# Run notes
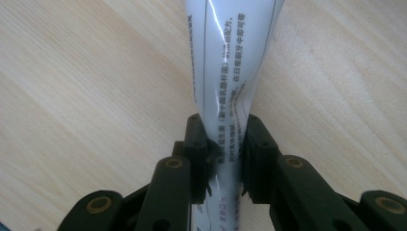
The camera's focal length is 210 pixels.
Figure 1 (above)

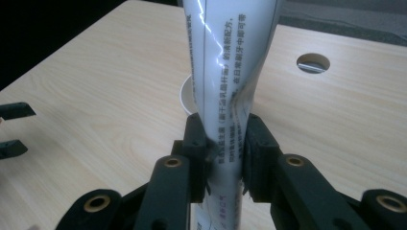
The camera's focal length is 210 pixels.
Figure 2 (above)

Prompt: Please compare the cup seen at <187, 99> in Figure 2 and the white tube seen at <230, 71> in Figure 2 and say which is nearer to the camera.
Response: The white tube

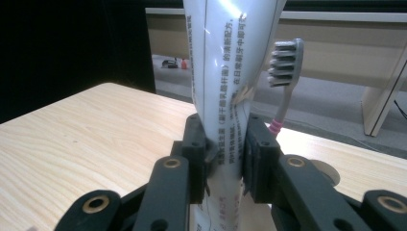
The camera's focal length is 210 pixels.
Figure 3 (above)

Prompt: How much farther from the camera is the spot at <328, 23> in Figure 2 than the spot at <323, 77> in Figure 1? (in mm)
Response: 1270mm

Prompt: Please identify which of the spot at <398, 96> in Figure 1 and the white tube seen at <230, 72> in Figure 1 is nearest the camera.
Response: The white tube seen at <230, 72> in Figure 1

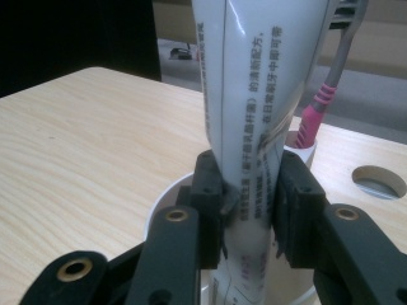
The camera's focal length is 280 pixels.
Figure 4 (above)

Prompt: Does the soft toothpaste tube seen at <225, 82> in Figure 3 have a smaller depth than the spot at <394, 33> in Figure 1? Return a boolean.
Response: True

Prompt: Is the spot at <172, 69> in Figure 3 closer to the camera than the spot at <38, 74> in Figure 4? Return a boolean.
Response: False

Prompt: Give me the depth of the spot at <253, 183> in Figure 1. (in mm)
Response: Approx. 77mm

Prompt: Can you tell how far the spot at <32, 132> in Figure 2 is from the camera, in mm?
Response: Approx. 362mm

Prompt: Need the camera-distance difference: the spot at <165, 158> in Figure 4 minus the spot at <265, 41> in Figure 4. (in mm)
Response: Approx. 250mm

